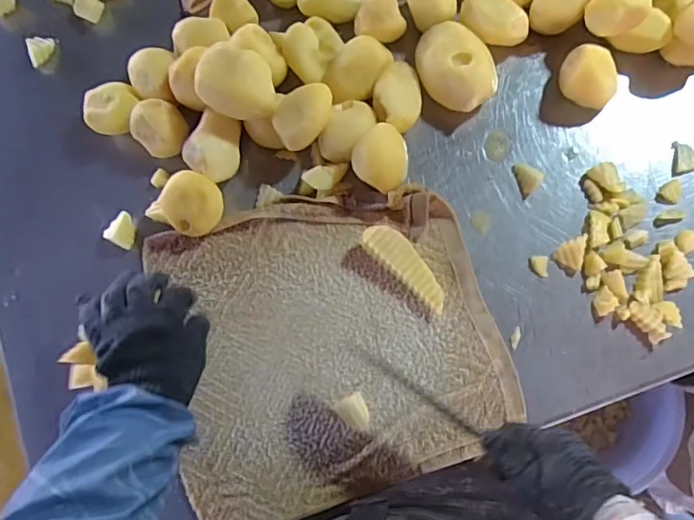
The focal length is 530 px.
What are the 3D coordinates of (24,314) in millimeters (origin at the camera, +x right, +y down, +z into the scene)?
(-346, 59, 595)

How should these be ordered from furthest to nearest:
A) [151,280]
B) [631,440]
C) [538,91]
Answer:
[631,440]
[538,91]
[151,280]

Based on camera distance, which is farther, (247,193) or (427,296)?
(247,193)

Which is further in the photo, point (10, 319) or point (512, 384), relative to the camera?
point (10, 319)

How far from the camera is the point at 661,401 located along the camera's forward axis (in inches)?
45.65

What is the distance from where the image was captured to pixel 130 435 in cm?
42.1

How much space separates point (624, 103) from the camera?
1.849 feet

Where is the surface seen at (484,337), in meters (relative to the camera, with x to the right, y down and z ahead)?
(0.141, 0.079, 0.535)

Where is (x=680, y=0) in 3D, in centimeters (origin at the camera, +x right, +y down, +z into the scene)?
(36.0, -28.0, 55.3)

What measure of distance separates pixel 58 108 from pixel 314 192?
0.32 metres

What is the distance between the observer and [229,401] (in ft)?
1.79

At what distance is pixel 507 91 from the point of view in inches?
23.08

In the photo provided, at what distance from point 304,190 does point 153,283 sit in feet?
0.58

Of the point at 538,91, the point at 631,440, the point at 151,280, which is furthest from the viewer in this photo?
the point at 631,440

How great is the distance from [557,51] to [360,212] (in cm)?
29.2

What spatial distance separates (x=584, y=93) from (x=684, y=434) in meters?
0.95

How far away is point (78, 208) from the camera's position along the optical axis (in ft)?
2.00

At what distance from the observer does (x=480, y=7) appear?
0.56 metres

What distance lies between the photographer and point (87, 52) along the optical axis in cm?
64.6

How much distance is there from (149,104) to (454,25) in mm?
330

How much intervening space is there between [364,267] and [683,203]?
1.136ft

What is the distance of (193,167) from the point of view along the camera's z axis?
568 millimetres

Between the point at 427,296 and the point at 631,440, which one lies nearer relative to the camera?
the point at 427,296
